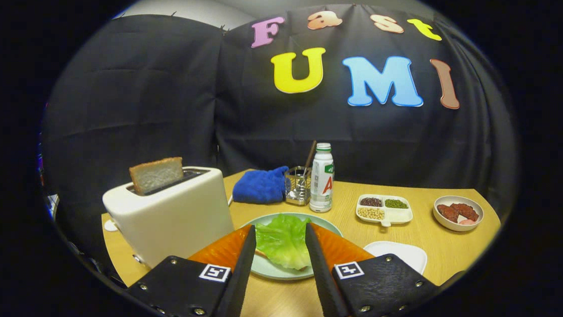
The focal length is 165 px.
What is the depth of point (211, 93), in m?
0.97
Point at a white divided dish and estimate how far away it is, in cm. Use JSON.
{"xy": [384, 210], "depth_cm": 35.2}
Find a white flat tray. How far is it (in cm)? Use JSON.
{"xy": [402, 252], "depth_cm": 18.8}
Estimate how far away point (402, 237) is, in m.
0.24
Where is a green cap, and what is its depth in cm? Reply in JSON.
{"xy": [323, 146], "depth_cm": 39.5}
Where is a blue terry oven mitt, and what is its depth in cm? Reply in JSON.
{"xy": [260, 185], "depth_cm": 51.8}
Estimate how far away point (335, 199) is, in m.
0.50
